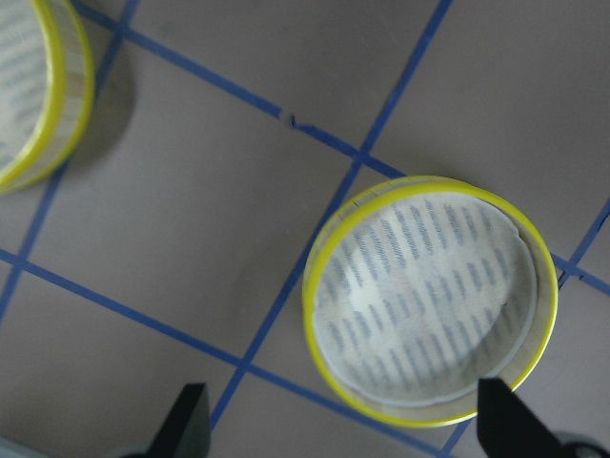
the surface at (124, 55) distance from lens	38.2 centimetres
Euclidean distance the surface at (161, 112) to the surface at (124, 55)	5.6 centimetres
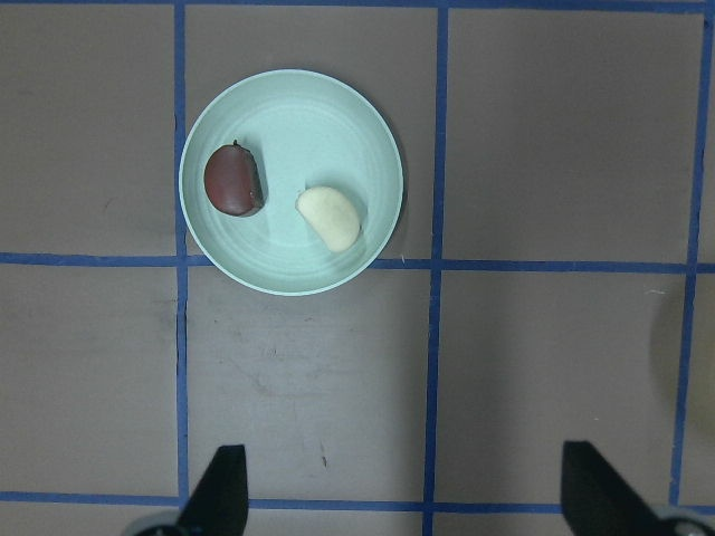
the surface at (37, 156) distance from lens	48.6 centimetres
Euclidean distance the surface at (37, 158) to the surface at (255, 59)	22.6 centimetres
